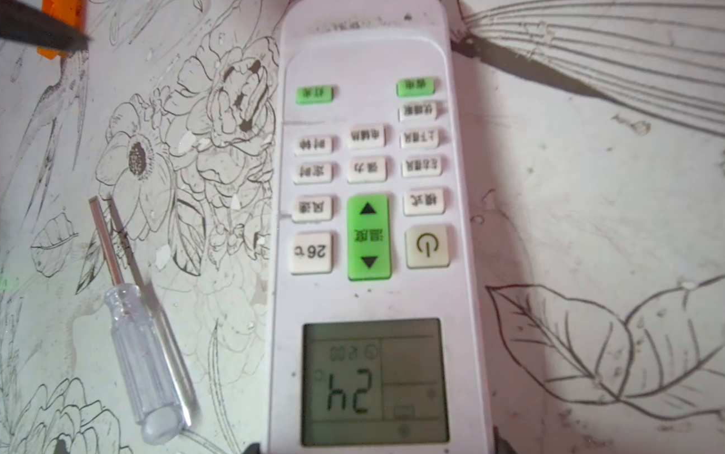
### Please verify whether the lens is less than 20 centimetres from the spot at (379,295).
yes

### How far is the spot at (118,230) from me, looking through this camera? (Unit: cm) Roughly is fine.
around 22 centimetres

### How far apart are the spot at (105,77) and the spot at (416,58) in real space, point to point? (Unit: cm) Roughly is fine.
around 25 centimetres

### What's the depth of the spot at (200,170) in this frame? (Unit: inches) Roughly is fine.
around 8 inches

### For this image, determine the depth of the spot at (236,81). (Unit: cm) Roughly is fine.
around 20 centimetres

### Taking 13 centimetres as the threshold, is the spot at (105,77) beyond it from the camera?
yes

